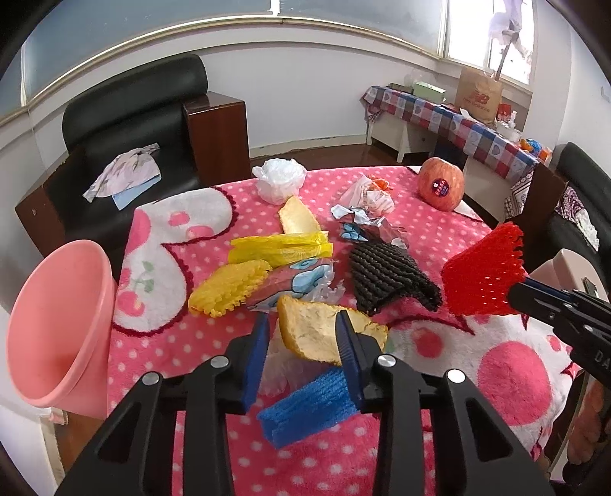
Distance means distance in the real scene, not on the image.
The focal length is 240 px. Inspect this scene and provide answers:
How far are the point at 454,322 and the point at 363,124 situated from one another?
1.912m

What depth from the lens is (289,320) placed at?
12.3 centimetres

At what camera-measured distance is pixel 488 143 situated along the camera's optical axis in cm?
85.4

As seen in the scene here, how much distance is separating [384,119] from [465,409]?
6.295 ft

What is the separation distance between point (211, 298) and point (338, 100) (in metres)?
1.774

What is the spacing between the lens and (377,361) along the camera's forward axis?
7.4 cm

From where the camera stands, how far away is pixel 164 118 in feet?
2.674

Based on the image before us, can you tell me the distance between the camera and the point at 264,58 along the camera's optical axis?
1.011m

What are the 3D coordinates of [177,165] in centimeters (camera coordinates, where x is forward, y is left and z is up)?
(71.0, 45.4, 33.7)

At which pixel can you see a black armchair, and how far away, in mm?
[134, 115], 752 mm

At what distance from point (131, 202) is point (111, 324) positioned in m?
0.601

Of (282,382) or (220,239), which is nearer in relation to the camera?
(282,382)

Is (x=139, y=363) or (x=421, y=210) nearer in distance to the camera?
(x=139, y=363)

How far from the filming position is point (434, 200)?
11.90 inches

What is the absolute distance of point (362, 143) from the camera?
1793 mm

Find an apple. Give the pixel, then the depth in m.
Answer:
[441, 187], 0.282 m

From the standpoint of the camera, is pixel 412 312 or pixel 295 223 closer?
pixel 412 312

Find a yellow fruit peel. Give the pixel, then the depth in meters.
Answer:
[313,336], 0.135 meters

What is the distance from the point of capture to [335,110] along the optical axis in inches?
58.46

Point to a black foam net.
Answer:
(386,275)

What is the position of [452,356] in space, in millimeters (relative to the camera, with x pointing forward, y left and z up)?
(168, -133, -87)

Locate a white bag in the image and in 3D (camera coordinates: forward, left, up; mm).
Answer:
(279, 179), at (257, 28, 90)

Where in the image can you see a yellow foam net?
(229, 286)
